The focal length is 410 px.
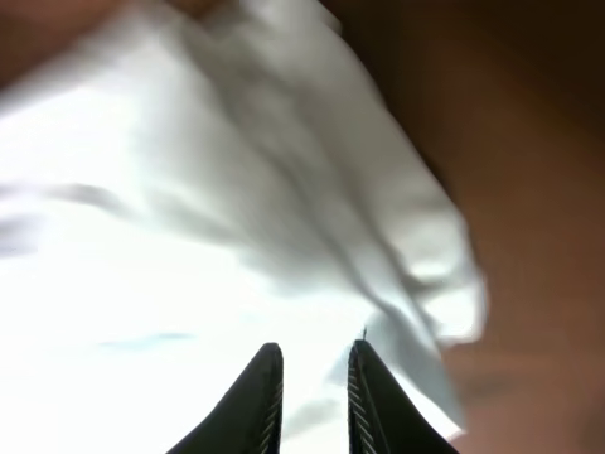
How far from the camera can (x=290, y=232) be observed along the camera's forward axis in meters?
0.182

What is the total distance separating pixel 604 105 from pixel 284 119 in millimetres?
143

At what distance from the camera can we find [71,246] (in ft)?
0.637

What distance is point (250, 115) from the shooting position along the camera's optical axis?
0.182 m

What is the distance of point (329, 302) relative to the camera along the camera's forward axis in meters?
0.185

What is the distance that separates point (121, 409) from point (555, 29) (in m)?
0.266

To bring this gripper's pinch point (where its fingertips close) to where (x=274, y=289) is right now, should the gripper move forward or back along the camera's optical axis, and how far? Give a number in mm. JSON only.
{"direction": "forward", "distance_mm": 92}

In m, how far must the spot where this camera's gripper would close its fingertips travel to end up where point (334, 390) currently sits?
0.105

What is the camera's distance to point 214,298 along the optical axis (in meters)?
0.191

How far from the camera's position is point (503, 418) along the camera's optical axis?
190 millimetres

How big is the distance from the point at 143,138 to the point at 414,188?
12.3 cm

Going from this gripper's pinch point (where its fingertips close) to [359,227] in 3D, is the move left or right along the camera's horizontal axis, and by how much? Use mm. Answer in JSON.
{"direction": "right", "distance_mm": 23}

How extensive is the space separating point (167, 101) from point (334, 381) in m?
0.148

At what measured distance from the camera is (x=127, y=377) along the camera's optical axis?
0.649 ft

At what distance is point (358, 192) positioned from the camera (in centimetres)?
18.2

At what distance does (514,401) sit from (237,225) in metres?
0.154

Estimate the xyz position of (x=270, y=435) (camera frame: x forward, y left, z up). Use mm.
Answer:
(81, 6, -41)

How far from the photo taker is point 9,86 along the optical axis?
19.1cm

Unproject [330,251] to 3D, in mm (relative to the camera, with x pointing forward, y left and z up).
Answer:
(182, -13, -11)

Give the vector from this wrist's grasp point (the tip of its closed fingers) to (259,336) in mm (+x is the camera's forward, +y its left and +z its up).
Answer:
(97, 23, -16)

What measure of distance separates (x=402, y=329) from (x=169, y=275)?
0.361ft

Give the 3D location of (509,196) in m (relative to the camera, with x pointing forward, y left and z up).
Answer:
(0.181, -0.094, 0.014)
